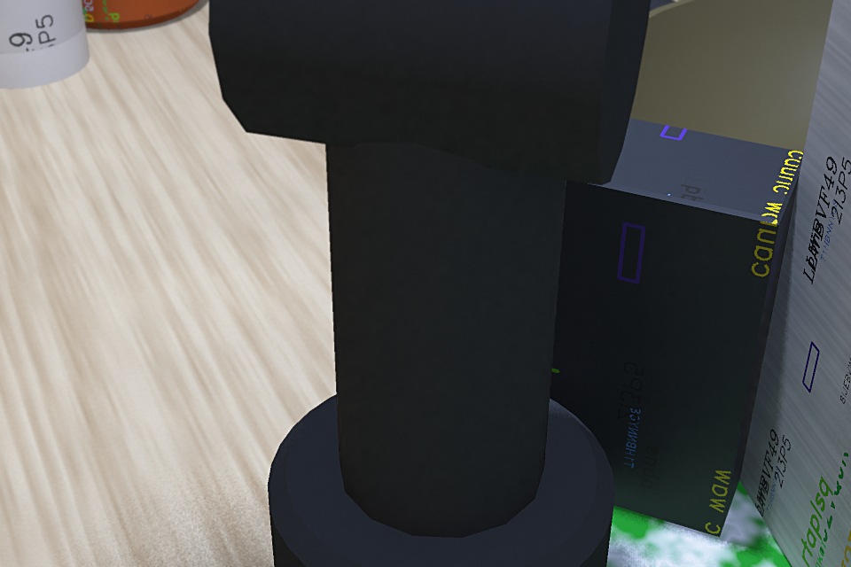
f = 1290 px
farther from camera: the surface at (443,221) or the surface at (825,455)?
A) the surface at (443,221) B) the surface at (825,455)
B
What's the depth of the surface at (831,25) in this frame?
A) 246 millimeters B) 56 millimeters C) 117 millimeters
A
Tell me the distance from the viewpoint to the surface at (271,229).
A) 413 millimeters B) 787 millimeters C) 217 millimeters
A
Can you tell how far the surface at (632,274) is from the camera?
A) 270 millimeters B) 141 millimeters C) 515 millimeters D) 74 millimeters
A
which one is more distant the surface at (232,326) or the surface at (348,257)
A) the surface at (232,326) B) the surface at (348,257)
A
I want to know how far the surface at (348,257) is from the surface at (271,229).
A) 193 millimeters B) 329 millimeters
A
